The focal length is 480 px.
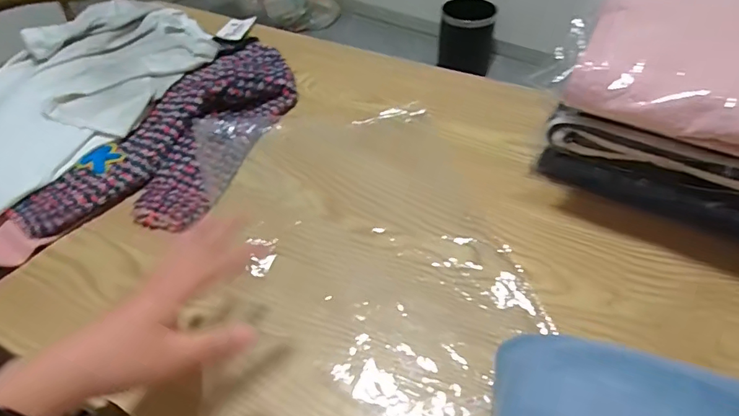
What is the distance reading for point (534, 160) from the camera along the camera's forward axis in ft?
1.838

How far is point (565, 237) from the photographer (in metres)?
0.488

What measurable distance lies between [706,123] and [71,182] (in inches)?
24.64

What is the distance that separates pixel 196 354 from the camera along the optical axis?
301 millimetres

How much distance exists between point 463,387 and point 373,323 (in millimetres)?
92

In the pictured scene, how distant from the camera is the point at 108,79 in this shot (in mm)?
637

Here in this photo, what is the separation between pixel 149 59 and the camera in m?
0.655

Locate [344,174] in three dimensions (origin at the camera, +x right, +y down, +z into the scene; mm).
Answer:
(-30, -39, 558)

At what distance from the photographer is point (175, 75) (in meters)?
0.654

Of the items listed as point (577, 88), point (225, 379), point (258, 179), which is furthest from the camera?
point (258, 179)

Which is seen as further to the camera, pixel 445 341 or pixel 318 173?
pixel 318 173

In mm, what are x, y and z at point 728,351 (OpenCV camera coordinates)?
(293, 117, 391)

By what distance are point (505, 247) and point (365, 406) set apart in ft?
0.665

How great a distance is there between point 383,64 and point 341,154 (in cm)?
21.1

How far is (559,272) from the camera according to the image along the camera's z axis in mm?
454

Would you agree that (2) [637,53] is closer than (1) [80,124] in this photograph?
Yes

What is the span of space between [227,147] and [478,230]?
1.011 ft

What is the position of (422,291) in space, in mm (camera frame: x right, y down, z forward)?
(49, 77, 439)

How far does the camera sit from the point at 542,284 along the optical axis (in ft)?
1.464

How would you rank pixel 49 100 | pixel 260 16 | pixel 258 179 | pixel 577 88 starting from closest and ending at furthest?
pixel 577 88 → pixel 258 179 → pixel 49 100 → pixel 260 16

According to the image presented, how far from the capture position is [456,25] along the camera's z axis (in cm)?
201.4

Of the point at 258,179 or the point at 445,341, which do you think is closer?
the point at 445,341

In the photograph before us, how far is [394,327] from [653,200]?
0.298 m
